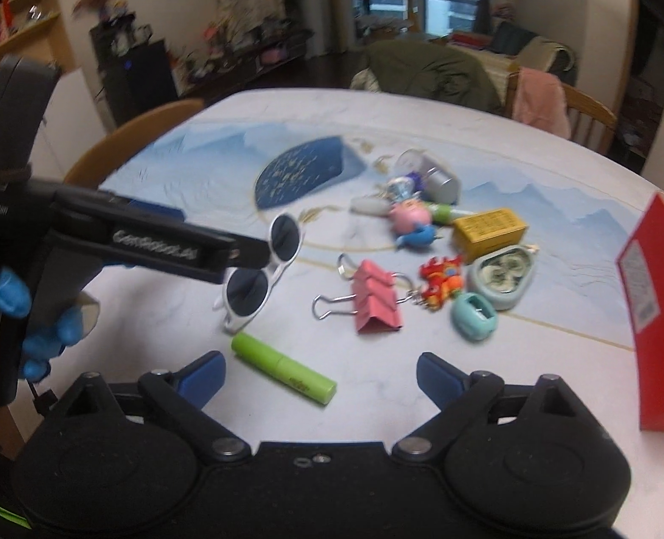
How much distance separates the camera from the point at (271, 180)?
1. 0.094 m 2. 0.189 m 3. 0.047 m 4. 0.381 m
4. 0.381 m
How much distance separates the camera from the point at (70, 139)?
1. 1.313 m 2. 0.787 m
1. 1.313 m
How much distance separates the camera from the point at (246, 35)?
1. 2.773 m 2. 5.496 m
1. 2.773 m
How much distance separates the camera from the point at (404, 268)?
1. 0.446 m 2. 0.274 m 3. 0.726 m
2. 0.274 m
How much distance separates the camera from the point at (437, 28)?
1. 1.799 m 2. 3.361 m
2. 3.361 m
How much distance separates the camera from the point at (515, 272)?
1. 0.141 m 2. 0.248 m
2. 0.248 m
Has the point at (69, 302) got more than 0.2 m of space between it and the camera?
1. No 2. Yes
1. No
